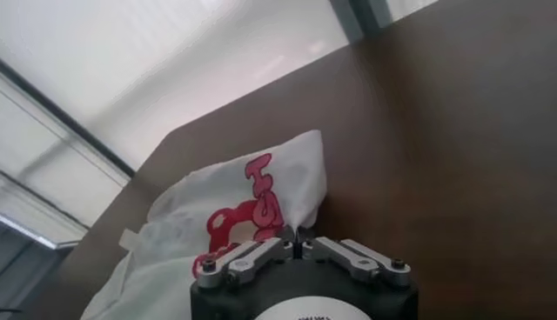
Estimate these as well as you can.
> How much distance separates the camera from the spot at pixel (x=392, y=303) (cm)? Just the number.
13
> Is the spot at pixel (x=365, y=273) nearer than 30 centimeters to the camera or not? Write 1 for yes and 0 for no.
1
